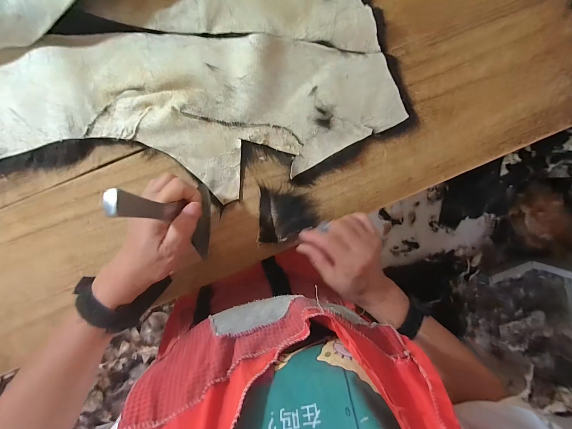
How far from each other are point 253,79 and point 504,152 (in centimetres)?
40.1

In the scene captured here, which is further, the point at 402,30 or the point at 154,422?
the point at 402,30

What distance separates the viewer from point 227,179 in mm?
385

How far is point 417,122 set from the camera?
1.337 feet

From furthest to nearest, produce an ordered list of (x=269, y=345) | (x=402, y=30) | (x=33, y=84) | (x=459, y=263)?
(x=459, y=263) → (x=402, y=30) → (x=33, y=84) → (x=269, y=345)

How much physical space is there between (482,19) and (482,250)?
1.42 meters

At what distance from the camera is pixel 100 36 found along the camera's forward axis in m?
0.35

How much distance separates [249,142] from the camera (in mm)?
382

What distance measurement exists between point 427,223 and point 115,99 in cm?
150.3

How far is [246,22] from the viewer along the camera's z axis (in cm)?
36.3

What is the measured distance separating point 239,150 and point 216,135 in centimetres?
3.6

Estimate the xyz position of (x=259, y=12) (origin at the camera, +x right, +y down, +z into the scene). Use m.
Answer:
(-0.035, -0.268, 0.366)

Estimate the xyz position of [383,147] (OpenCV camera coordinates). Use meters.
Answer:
(0.145, -0.099, 0.410)

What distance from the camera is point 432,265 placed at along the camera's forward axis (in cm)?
148.5

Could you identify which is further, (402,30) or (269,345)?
(402,30)

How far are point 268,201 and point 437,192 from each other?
134.7 centimetres

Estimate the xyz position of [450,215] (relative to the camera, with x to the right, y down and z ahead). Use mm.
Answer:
(885, 7, 1485)

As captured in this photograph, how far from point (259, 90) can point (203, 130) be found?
91 millimetres

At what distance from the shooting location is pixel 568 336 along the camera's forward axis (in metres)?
1.56

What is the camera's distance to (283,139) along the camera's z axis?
38.4cm

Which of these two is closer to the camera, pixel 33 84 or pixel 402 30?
pixel 33 84

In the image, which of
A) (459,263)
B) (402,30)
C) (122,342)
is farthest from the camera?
(459,263)

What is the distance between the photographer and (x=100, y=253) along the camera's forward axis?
379mm
